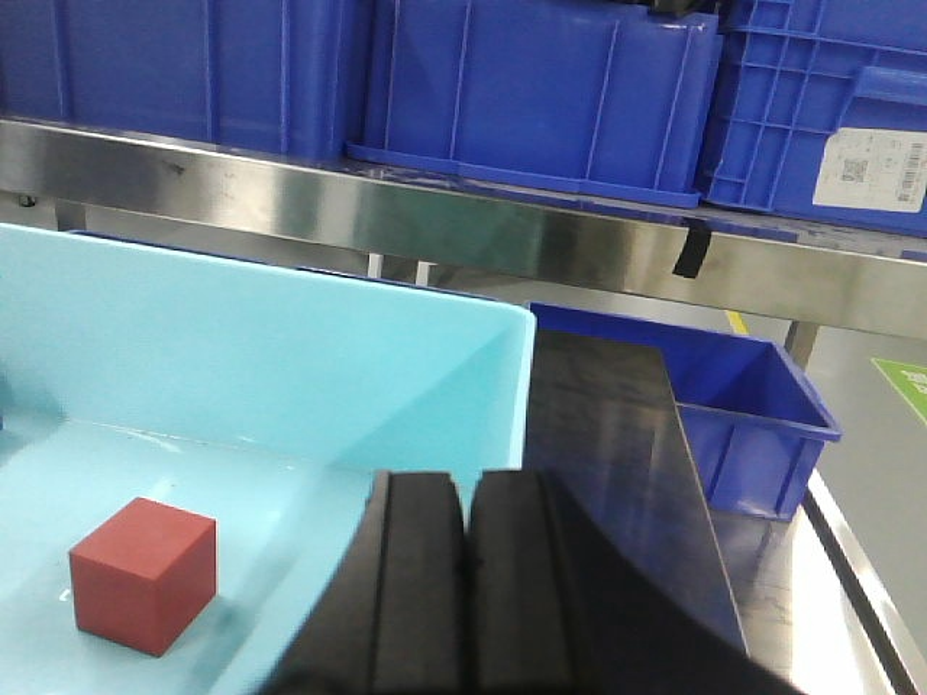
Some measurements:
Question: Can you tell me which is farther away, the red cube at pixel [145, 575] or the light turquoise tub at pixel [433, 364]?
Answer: light turquoise tub

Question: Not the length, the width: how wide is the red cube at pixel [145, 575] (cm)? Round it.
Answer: 6

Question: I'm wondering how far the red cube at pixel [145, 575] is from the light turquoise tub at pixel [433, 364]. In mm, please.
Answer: 151

